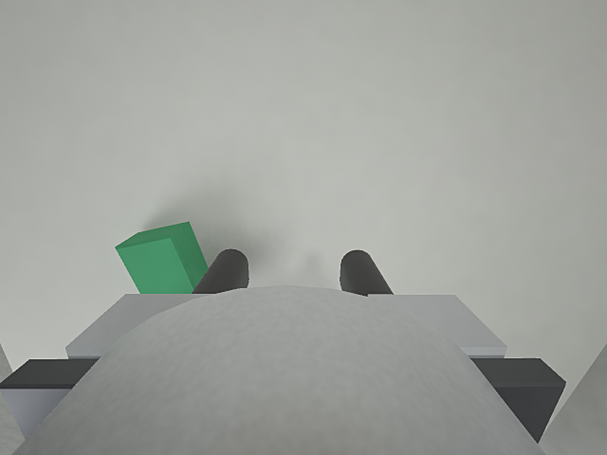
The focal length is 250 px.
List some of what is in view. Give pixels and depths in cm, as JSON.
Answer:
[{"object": "block", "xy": [164, 260], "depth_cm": 16.5}]

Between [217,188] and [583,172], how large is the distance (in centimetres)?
24.9

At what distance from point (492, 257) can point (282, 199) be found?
0.167 metres

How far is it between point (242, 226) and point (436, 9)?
6.83 inches

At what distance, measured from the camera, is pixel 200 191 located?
0.578 feet

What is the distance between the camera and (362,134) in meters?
0.162

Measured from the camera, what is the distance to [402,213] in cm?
18.2

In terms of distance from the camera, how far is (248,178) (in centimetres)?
17.3

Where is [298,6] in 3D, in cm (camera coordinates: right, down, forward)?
(-0.3, -12.1, 13.8)

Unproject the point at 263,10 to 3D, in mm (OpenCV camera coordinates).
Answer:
(-22, -119, 139)

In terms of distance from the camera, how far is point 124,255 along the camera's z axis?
0.537ft

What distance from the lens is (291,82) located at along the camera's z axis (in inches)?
5.98

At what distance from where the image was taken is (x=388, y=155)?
0.167 meters

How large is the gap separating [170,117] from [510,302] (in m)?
0.292

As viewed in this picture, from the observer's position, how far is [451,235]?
0.188 m

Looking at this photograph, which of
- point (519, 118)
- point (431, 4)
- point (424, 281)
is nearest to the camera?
point (431, 4)

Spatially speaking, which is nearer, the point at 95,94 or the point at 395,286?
the point at 95,94

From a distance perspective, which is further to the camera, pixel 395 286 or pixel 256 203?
pixel 395 286
